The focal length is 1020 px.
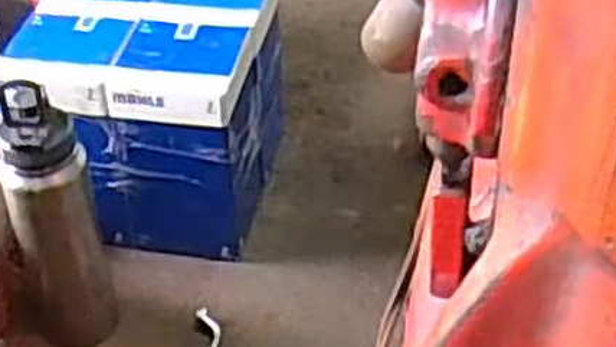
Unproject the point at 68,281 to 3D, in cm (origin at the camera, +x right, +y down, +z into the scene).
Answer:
(-22.6, 10.2, 94.3)

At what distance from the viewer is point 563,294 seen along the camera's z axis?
0.296 meters

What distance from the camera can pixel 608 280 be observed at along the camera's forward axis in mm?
269

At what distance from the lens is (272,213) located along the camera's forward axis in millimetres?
1144

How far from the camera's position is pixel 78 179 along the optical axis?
879 millimetres

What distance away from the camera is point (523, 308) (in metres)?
0.305

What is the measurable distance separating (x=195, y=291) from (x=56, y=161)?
0.244 m

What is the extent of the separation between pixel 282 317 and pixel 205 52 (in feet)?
0.885

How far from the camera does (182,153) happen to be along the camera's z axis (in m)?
0.993

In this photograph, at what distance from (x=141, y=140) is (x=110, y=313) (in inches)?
6.84

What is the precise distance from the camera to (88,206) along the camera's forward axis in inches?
35.31

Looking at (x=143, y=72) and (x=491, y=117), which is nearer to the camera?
(x=491, y=117)

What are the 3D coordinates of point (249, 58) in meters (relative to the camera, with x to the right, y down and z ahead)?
(-0.058, -0.114, 1.010)

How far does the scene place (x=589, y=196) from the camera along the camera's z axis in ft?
0.853

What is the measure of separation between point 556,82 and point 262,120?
2.761 feet

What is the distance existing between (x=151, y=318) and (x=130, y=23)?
0.300m

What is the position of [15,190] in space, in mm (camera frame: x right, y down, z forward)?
(-257, 15, 875)

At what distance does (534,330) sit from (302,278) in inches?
29.46

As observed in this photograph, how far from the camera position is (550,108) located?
0.279 metres
